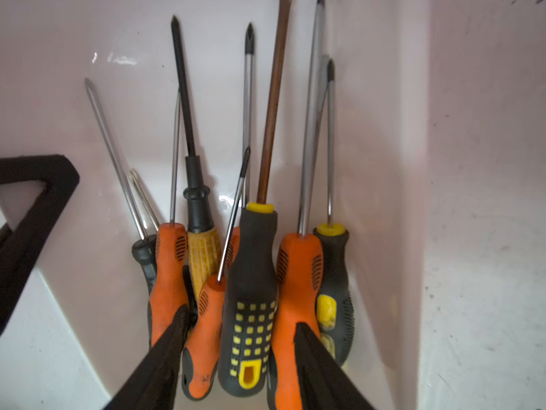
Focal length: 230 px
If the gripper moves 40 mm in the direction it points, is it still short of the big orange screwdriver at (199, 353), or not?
No
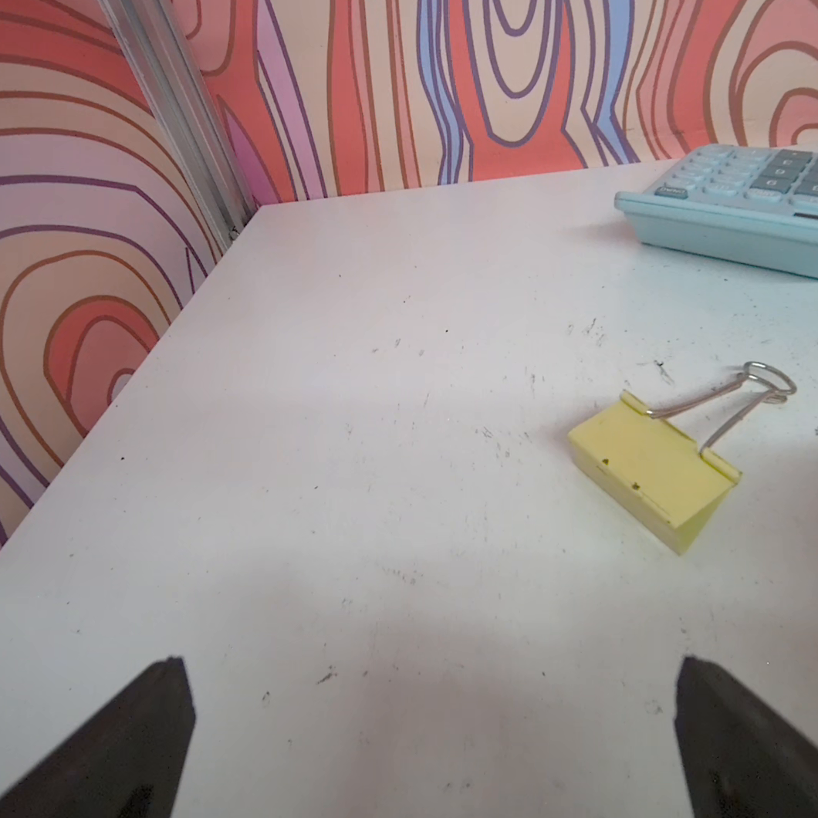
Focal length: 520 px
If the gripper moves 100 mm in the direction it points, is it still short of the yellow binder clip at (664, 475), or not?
No
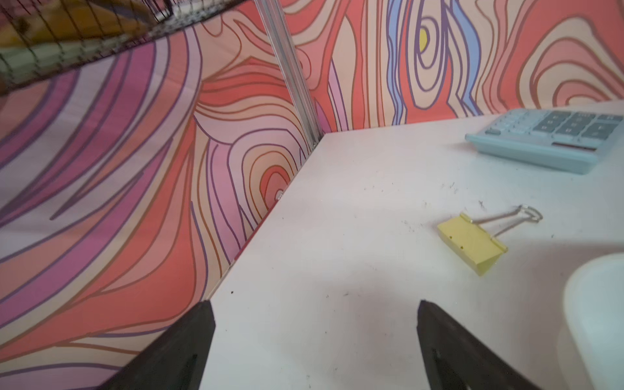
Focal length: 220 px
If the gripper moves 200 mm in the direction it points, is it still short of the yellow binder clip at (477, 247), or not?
No
